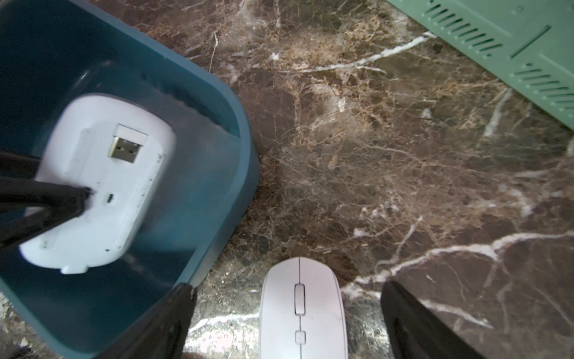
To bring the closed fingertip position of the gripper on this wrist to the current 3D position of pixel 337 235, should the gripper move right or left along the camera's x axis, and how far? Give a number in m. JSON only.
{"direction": "right", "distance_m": 0.041}

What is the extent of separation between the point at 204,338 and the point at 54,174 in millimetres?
146

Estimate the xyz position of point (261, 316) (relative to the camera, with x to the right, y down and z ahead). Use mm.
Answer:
(-16, 86, 135)

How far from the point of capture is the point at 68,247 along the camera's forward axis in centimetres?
12.3

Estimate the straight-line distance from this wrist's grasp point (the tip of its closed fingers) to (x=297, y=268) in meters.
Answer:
0.050

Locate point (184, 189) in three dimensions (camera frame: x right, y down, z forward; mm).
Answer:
(-90, 8, 181)

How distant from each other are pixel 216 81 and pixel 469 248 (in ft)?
0.664

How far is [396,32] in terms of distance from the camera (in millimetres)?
177

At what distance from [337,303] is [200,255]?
92mm

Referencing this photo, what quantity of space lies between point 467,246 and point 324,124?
0.137 metres

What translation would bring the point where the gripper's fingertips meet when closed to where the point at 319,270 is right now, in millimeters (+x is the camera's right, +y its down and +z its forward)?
(24, 9, 47)

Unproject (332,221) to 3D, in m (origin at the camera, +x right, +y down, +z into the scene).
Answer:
(0.039, 0.031, 0.161)

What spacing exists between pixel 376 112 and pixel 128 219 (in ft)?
0.651

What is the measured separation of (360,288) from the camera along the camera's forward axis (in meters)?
0.152

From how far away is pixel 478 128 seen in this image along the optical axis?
15.7 cm

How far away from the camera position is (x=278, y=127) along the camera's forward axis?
179 mm

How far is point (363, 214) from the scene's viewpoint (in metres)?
0.159

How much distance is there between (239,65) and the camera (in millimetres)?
194

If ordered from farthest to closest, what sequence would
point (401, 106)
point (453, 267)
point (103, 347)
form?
point (401, 106)
point (453, 267)
point (103, 347)

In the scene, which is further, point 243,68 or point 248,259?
point 243,68

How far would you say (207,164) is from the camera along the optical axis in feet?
0.596

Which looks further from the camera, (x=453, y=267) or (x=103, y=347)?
(x=453, y=267)

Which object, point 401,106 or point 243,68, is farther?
point 243,68

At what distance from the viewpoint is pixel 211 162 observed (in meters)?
0.181

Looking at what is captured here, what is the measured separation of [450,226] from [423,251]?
0.026 meters

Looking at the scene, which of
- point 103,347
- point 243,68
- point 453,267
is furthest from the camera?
point 243,68

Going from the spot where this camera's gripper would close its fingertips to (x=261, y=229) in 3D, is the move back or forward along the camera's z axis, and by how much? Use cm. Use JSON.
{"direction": "forward", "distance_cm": 7.3}
